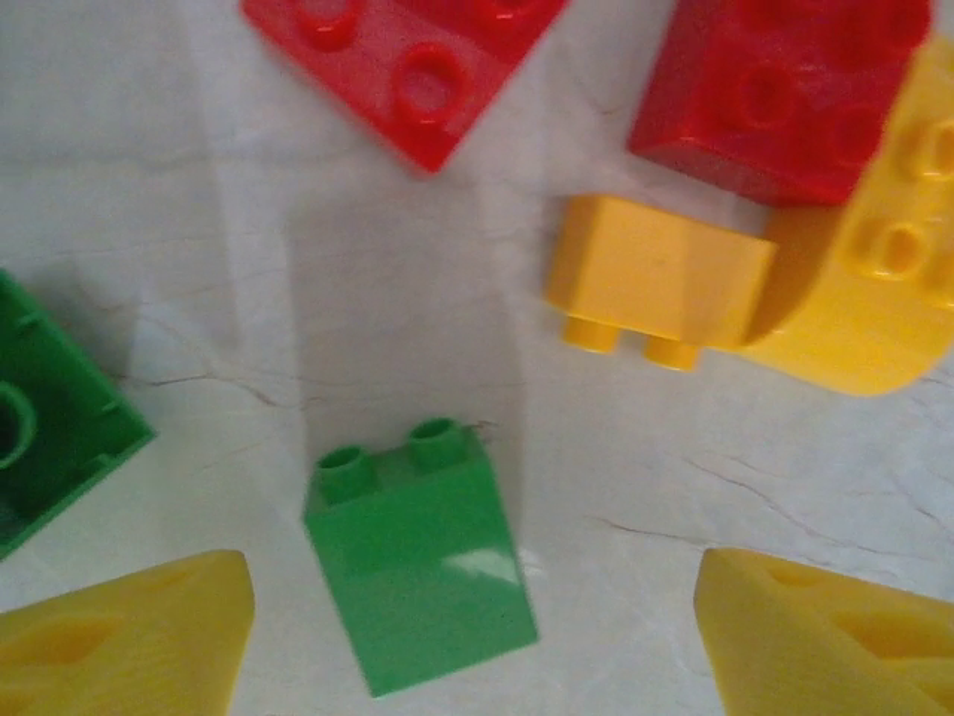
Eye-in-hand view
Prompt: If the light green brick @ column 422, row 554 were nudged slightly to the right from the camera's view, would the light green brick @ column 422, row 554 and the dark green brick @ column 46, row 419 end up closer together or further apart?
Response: further apart

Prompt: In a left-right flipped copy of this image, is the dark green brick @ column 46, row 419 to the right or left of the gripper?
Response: right

